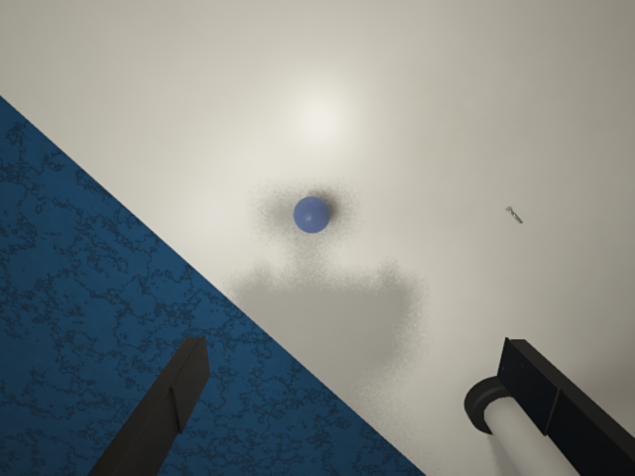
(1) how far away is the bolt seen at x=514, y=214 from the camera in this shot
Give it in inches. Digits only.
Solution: 12.6
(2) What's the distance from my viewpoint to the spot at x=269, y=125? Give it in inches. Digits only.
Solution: 11.5
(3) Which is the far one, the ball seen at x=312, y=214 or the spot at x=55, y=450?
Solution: spot at x=55, y=450
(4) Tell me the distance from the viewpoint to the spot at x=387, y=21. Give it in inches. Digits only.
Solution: 10.4
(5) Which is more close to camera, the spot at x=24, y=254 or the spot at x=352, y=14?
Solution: spot at x=352, y=14
